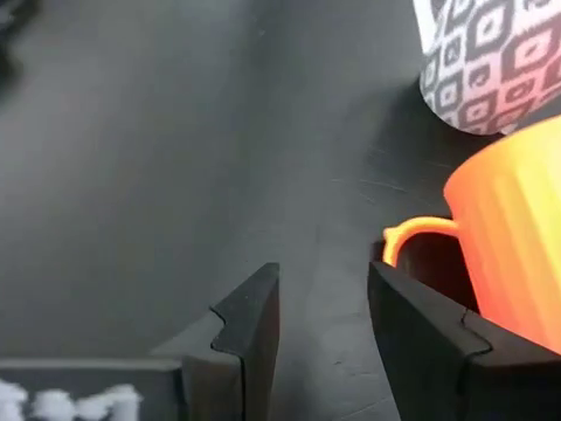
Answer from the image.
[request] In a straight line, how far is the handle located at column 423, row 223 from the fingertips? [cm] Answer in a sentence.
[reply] The straight-line distance between the gripper tips and the handle located at column 423, row 223 is 7.8 centimeters.
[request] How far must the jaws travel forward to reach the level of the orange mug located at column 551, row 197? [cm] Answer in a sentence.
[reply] The gripper's remaining advance to be level with the orange mug located at column 551, row 197 is 2.0 centimeters.
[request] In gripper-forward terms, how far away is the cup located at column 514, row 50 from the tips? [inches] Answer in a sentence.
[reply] Along the gripper's pointing direction, the cup located at column 514, row 50 lies ahead of the fingertips by 3.0 inches.
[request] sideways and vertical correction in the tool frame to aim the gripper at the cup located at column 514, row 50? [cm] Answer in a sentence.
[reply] The sideways and vertical offset from the gripper's axis to the cup located at column 514, row 50 is 8.7 centimeters to the right and 6.4 centimeters up.
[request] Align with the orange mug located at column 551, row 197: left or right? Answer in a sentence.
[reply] The side of the gripper that the orange mug located at column 551, row 197 is on is the right.
